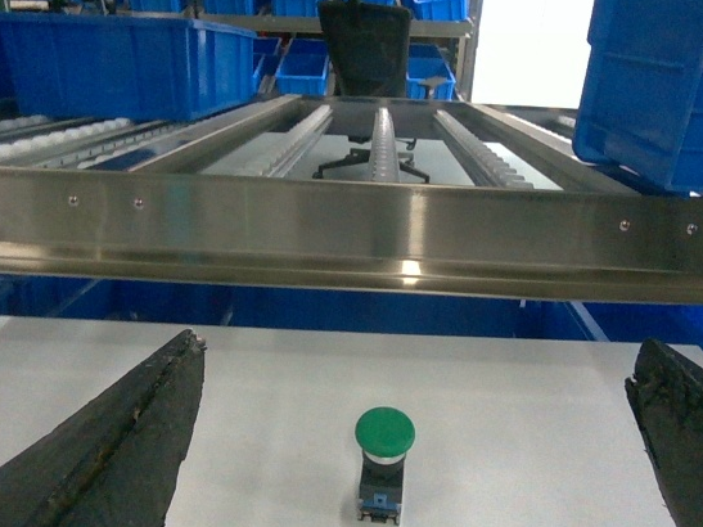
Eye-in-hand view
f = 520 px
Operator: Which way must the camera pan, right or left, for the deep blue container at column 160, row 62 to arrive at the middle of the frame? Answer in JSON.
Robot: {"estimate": "left"}
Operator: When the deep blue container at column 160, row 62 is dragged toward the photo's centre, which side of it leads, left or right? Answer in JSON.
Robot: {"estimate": "right"}
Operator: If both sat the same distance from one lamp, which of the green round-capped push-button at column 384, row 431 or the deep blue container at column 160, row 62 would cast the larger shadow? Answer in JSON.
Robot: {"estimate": "the deep blue container"}
